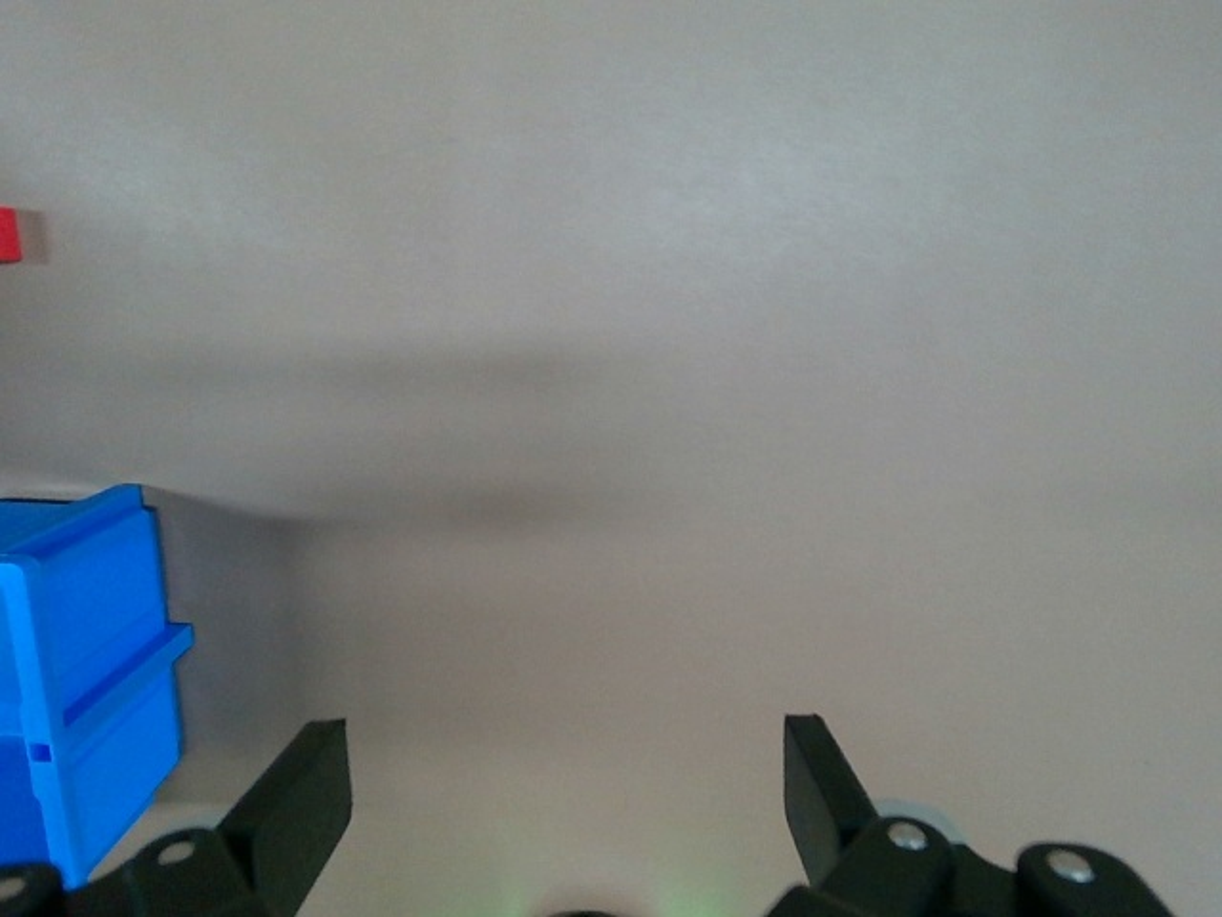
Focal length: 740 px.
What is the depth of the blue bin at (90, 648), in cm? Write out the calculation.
Physical size: about 24.8 cm
Edge pixels: (96, 495), (96, 864)
Size in pixels = 864 - 495 = 369 px
Distance from the camera = focal length * physical size / size in pixels = 740 * 24.8 / 369 = 49.7 cm
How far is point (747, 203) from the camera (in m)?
0.495
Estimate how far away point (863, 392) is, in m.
0.526
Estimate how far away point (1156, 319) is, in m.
0.508
